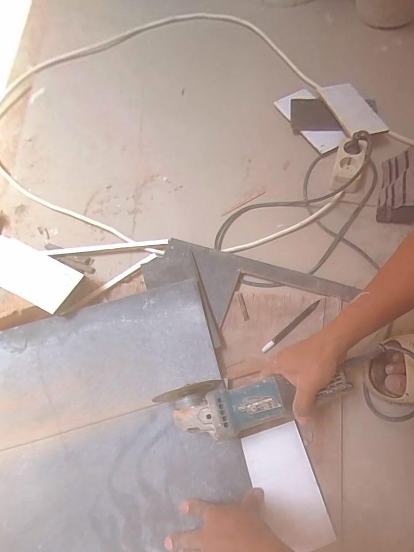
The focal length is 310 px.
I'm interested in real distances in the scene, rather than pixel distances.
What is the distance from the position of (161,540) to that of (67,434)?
20.5cm

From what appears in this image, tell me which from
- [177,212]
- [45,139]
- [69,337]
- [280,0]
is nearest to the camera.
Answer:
[69,337]

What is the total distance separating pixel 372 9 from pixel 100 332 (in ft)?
3.44

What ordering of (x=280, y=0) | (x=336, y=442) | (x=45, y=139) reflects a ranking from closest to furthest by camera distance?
(x=336, y=442), (x=45, y=139), (x=280, y=0)

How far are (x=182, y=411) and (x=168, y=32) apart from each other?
3.314 feet

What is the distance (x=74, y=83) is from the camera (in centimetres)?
88.4

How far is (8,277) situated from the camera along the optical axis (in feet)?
1.89

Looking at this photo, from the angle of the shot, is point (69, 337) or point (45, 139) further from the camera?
point (45, 139)

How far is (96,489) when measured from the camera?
0.43 metres

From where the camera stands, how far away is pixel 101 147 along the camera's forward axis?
30.89 inches

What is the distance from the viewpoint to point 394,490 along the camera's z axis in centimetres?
38.7

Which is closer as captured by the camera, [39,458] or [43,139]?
[39,458]

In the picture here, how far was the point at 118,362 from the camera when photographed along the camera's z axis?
0.51m

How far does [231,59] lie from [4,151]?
2.021 feet

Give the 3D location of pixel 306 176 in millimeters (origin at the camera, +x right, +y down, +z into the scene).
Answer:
(224, -210, 701)

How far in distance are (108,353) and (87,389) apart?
6.4cm

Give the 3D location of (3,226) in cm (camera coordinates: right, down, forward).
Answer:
(-41.2, -9.0, 72.5)

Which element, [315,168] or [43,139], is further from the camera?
[43,139]

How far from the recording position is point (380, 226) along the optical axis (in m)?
0.61

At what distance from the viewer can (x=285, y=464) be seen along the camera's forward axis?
0.42m

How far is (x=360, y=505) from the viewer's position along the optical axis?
1.265ft

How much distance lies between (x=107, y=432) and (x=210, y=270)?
0.32m

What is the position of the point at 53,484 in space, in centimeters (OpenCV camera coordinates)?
(-21.9, 30.6, 44.1)
